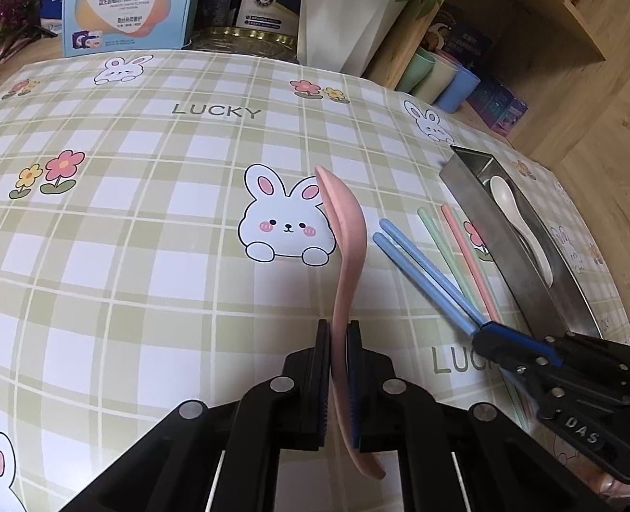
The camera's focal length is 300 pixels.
how far away is point (414, 358) from the camera in this shot
Report lengths in inches. Format: JSON
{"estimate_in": 7.2}
Depth estimate for point (235, 144), please. Report lengths in inches. Format: JSON
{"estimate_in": 9.6}
Say which is more distant from the camera: point (397, 354) or point (207, 74). Format: JSON
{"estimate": "point (207, 74)"}
Now determine: point (505, 49) or point (108, 348), which is farther from the camera? Format: JSON
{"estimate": "point (505, 49)"}
Estimate depth: point (481, 80). Report lengths in inches. Format: JSON
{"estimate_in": 23.9}
Point (397, 354) to point (481, 80), how far? Report lengths in inches. Format: JSON
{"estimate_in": 31.2}
